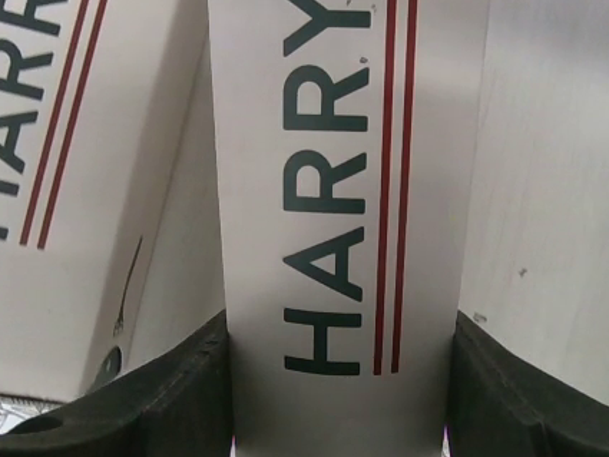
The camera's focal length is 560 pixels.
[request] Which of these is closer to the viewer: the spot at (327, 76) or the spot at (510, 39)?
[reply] the spot at (327, 76)
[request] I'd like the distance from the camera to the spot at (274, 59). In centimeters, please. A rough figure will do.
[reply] 11 centimeters
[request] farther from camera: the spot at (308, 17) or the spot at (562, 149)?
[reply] the spot at (562, 149)
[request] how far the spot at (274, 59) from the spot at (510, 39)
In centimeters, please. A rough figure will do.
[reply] 11 centimeters
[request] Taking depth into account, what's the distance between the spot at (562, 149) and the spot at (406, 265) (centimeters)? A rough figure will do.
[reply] 10 centimeters
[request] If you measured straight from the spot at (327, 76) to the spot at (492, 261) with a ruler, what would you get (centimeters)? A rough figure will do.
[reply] 10 centimeters
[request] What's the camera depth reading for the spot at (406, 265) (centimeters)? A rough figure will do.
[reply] 11 centimeters
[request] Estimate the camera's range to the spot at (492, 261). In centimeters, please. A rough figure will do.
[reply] 18 centimeters
